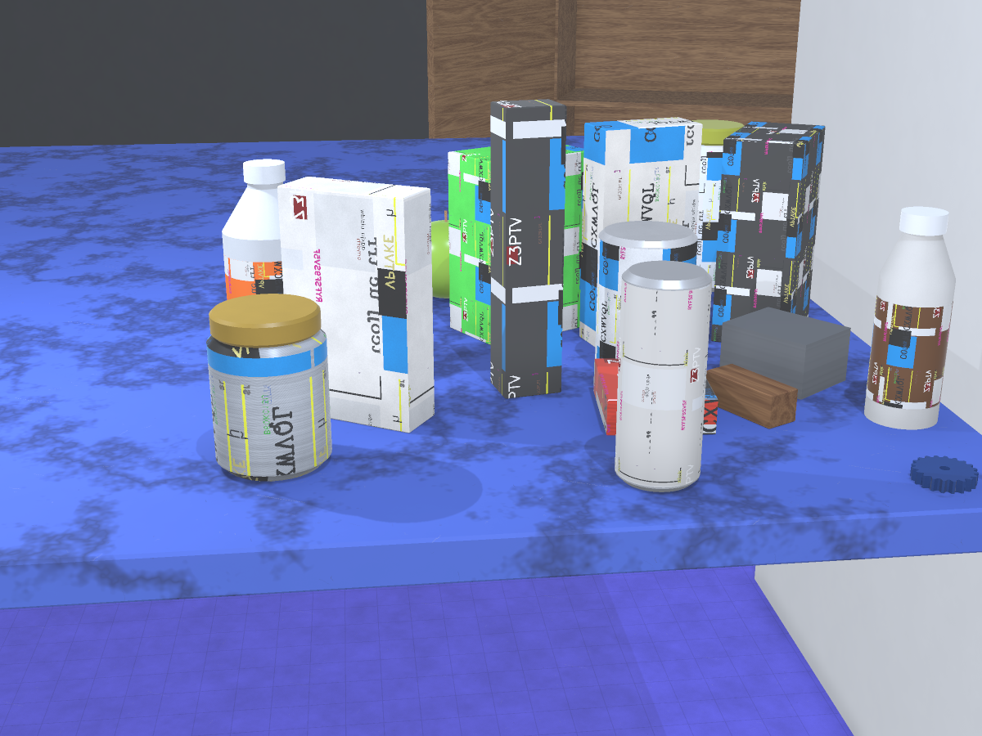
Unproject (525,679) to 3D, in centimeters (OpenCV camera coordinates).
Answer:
(5.8, 51.8, 205.5)

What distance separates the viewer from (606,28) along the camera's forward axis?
109.03 inches

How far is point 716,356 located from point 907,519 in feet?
0.949

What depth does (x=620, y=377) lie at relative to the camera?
0.746m

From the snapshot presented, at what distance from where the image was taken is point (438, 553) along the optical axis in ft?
2.297

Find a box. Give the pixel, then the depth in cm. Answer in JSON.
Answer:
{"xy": [767, 220], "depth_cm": 97.7}

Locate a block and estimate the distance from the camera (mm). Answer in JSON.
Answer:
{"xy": [753, 396], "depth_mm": 854}

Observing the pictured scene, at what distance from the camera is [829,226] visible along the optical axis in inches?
75.89

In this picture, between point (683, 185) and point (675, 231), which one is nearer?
point (675, 231)

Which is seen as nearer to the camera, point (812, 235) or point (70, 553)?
point (70, 553)

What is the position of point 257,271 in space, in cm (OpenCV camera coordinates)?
(-16.9, -7.0, 89.4)

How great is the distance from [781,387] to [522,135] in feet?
0.817

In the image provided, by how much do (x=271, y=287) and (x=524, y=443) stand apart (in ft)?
0.738

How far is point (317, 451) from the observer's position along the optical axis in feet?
2.541

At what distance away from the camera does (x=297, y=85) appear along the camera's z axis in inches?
144.43

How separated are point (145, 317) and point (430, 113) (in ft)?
4.185

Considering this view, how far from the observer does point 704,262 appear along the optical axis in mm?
1149

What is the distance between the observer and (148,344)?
1.021 meters

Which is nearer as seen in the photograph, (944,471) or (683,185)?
(944,471)
